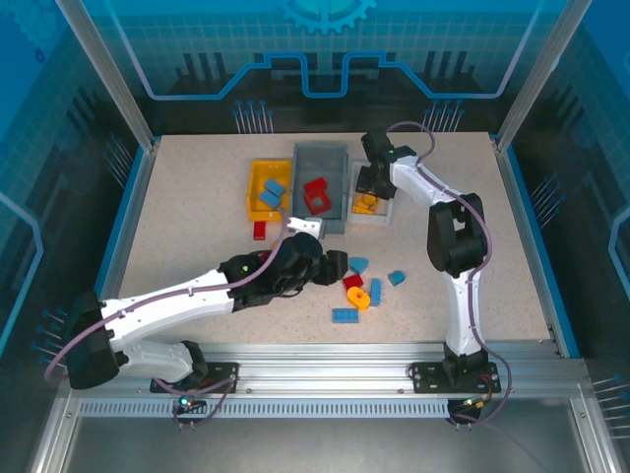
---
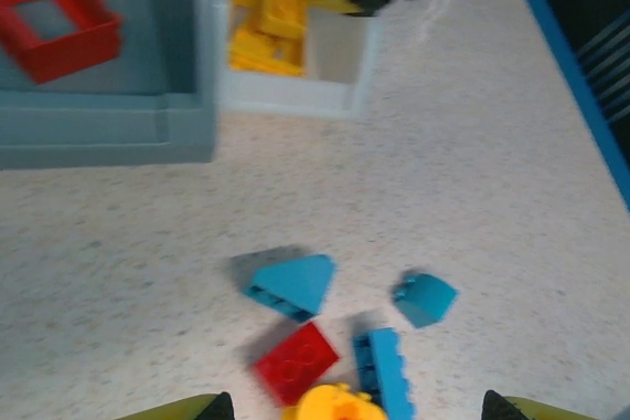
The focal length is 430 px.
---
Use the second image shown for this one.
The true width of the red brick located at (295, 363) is 3.3 cm.
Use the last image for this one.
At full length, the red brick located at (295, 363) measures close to 4.8 cm.
